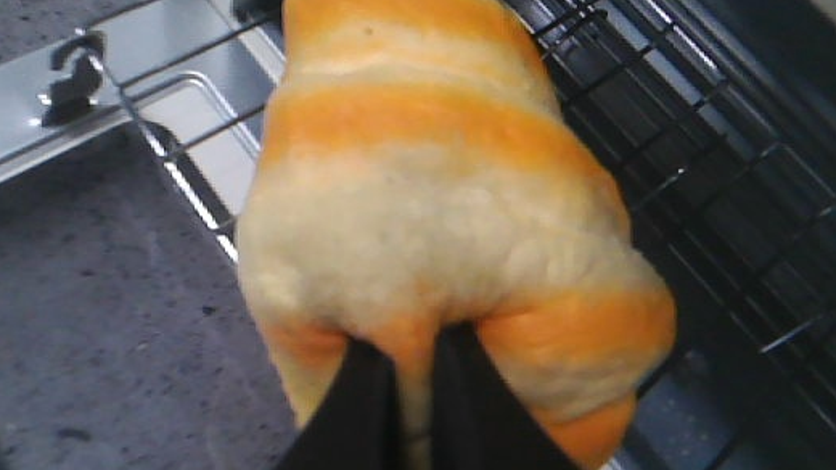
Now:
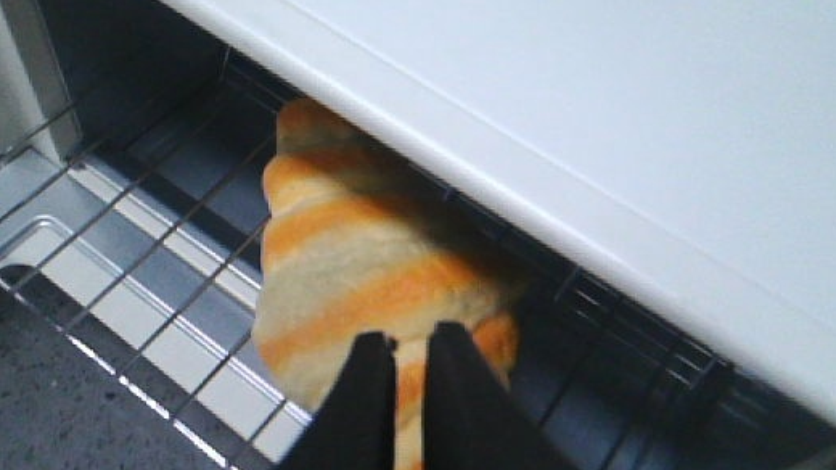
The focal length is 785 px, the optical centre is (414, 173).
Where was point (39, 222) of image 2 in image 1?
[187, 79]
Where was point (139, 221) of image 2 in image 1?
hidden
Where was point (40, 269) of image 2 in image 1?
[183, 140]
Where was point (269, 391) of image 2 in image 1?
hidden
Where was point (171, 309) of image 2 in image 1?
hidden
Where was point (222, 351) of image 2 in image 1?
hidden
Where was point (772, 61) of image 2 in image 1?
out of view
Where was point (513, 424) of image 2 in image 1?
on the gripper
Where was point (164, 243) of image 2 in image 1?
hidden
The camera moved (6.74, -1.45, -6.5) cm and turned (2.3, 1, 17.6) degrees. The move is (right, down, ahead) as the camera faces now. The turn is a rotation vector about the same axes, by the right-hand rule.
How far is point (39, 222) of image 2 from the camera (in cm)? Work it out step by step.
Same point in image 1: (187, 79)
Lens distortion: small
Corrected for the turn = (187, 79) rotated by (-2.3, -1, -17.6) degrees = (160, 185)
Parallax in x = 160 − 39 = 121 px
Pixels from centre = 160 − 414 = -254 px
Depth = (focal length × move right − pixels from centre × move ahead) / parallax = (785 × 6.74 − (-254) × (-6.5)) / 121 = (5290.9 − 1651) / 121 = 3639.9 / 121 = 30.1 cm
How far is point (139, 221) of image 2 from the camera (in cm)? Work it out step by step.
Same point in image 1: hidden, so can't triangulate
Depth ≈ 31.3 cm
